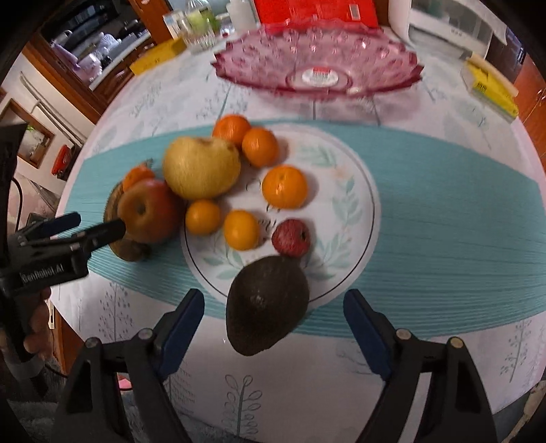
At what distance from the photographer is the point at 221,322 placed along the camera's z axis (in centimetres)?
17.5

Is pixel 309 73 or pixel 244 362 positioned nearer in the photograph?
pixel 244 362

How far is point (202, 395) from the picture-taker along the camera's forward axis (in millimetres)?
156

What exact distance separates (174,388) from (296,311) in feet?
0.56

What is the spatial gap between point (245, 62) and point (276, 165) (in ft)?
0.61

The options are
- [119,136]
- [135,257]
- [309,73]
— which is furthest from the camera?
[119,136]

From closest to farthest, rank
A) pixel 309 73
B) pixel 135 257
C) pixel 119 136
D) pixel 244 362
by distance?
pixel 244 362 < pixel 135 257 < pixel 309 73 < pixel 119 136

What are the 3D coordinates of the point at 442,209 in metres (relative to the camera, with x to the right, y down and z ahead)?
(0.174, -0.026, 0.163)

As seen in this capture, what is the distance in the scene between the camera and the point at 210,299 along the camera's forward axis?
0.18 metres

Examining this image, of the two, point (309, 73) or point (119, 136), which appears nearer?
point (309, 73)

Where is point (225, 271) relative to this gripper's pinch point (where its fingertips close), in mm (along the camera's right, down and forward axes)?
(-45, -2, 58)

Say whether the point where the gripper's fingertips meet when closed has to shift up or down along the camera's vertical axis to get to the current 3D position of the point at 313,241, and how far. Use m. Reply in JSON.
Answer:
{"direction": "up", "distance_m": 0.030}

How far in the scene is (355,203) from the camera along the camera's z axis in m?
0.18

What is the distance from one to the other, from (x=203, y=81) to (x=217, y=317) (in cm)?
38.4

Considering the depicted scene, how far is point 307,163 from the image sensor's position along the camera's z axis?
0.20m

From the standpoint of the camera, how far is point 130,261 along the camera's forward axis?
0.19 metres

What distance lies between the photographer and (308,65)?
251mm

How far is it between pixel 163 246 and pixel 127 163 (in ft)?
0.61

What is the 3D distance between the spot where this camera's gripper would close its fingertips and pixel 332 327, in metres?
0.07

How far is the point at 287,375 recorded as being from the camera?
15.1 cm

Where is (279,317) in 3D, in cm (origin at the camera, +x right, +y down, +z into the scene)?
(0.4, 5.3, 12.5)

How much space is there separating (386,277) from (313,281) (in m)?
0.07

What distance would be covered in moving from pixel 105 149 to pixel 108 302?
0.32 m

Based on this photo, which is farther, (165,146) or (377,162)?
(165,146)

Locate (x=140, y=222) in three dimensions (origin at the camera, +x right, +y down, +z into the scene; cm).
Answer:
(-12.4, -1.1, 16.6)

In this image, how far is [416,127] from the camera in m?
0.19

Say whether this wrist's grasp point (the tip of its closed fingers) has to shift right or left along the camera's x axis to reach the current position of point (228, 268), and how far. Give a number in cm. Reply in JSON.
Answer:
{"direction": "left", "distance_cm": 4.3}
